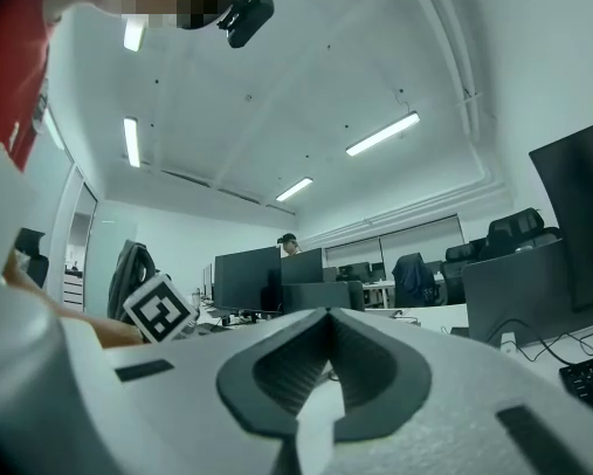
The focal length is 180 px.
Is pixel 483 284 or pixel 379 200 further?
pixel 379 200

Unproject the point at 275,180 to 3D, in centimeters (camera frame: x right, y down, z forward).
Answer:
(-54.9, -140.9, 431.7)

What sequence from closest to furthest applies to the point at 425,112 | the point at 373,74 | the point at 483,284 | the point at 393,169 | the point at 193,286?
the point at 483,284 → the point at 373,74 → the point at 425,112 → the point at 393,169 → the point at 193,286

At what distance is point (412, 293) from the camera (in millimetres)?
1461

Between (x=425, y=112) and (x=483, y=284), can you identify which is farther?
(x=425, y=112)

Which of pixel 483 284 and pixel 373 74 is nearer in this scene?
pixel 483 284

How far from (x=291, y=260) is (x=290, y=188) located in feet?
8.348

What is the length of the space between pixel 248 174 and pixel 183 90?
7.660ft

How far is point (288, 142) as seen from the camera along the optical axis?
9.882 feet

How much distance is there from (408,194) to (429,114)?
59.69 inches

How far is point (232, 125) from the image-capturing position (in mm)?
2596

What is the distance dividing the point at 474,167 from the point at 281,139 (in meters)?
3.446

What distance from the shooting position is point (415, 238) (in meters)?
2.958

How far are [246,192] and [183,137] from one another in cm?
223.2

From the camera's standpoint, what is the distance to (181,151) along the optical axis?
311.7 centimetres

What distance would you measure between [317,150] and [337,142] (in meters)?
0.439

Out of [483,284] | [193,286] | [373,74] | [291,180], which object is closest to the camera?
[483,284]

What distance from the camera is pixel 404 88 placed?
1.665 metres

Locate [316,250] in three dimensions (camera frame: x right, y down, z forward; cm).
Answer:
(12.2, 8.5, 109.2)

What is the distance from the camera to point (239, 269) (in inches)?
43.64

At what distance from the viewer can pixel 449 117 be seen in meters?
1.870

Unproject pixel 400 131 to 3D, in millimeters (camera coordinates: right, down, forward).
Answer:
(1512, -1587, 2070)

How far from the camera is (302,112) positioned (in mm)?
2357
